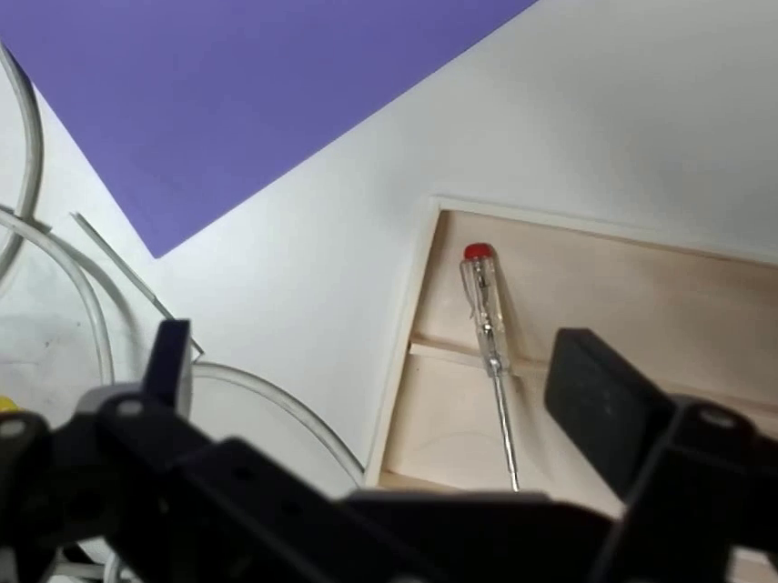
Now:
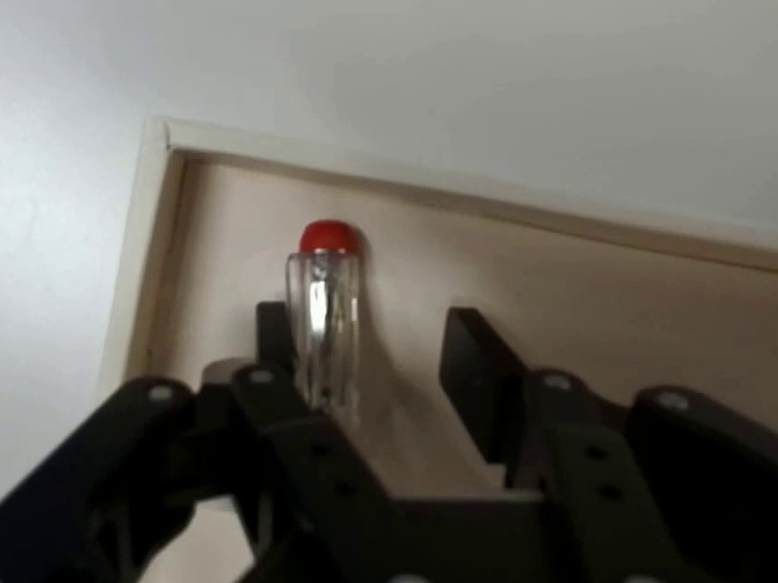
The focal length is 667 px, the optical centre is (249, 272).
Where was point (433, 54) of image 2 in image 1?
[562, 150]
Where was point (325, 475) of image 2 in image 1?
on the gripper
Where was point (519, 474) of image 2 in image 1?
on the gripper
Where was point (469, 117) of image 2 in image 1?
[579, 180]
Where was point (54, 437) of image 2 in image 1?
[370, 331]
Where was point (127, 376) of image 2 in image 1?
[411, 302]
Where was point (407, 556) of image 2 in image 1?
on the gripper
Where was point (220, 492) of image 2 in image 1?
on the gripper
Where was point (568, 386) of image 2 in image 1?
on the gripper
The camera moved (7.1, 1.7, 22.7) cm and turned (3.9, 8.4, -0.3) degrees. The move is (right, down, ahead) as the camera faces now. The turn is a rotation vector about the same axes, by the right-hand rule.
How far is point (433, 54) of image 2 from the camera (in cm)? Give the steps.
In image 1: (562, 150)
Lens distortion: small
Without the rotation = (562, 150) rotated by (-3.9, -8.4, 0.3) degrees = (448, 203)
Shift in y = 203 − 54 = 149 px
Pixels from centre = 203 − 272 = -69 px
Depth = (focal length × move down − pixels from centre × move ahead) ÷ shift = (667 × 1.7 − (-69) × 22.7) ÷ 149 = (1133.9 − (-1566.3)) ÷ 149 = 2700.2 ÷ 149 = 18.1 cm
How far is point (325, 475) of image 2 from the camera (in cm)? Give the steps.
In image 1: it moves with the camera, so can't triangulate
Estimated depth ≈ 9.1 cm
